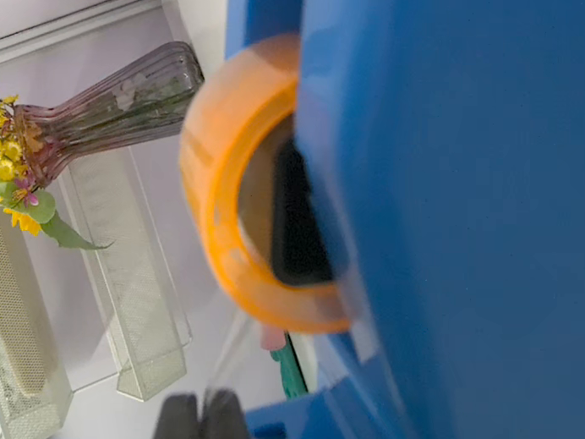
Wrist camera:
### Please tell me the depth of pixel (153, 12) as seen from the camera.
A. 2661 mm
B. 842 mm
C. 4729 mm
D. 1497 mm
B

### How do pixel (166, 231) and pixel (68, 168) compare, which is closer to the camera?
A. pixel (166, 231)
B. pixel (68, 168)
B

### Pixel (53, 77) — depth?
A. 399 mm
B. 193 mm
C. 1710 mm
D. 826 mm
D

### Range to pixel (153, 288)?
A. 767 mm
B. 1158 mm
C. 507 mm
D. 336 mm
A

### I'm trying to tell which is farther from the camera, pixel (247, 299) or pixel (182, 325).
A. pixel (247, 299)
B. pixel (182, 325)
B

